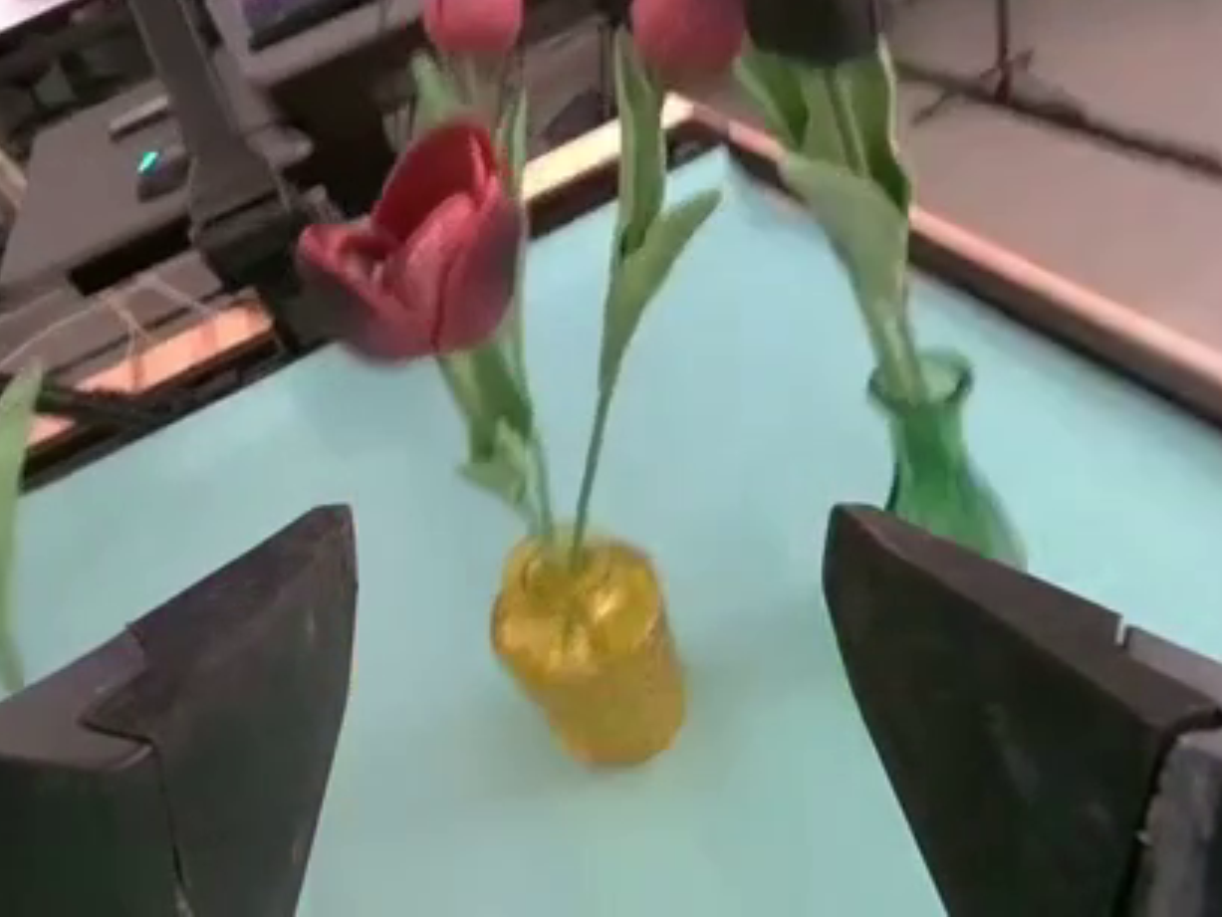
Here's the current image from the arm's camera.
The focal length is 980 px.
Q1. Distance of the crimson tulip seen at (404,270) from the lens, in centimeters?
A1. 18.3 centimeters

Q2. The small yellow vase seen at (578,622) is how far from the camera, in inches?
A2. 14.9 inches

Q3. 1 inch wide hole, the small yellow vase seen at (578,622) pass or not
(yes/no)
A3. no

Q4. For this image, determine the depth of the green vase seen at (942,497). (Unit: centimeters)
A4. 37.4 centimeters

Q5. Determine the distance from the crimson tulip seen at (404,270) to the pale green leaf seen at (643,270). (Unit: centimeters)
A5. 12.0 centimeters

